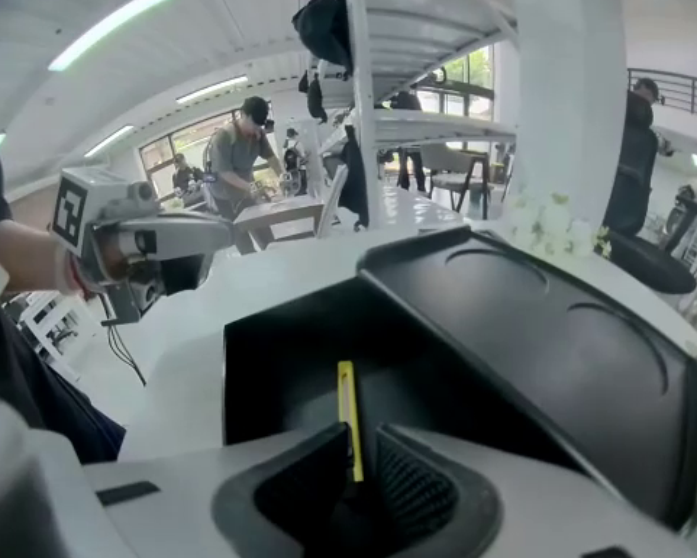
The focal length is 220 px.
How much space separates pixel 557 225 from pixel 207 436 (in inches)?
22.60

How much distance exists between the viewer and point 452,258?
17.4 centimetres

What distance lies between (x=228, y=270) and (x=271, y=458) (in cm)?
40.8

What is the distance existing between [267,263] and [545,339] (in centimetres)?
41.2

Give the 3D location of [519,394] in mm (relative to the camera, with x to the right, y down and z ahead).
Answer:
(74, 48, 69)

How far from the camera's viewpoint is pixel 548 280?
5.23 inches

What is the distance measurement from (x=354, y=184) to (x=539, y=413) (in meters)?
0.577

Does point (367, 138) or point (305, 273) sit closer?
point (305, 273)

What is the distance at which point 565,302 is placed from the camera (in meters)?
0.110

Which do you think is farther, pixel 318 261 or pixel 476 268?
pixel 318 261

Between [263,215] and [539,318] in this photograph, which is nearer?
[539,318]

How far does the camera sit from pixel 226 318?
0.267m

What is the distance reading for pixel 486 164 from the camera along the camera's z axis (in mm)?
1231

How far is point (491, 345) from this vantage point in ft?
0.307

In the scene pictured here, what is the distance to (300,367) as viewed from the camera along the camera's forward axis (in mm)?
177

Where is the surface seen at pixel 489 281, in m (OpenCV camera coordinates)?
(0.101, -0.001, 0.140)

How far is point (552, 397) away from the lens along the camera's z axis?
0.062m

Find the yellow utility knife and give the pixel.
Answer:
(349, 418)
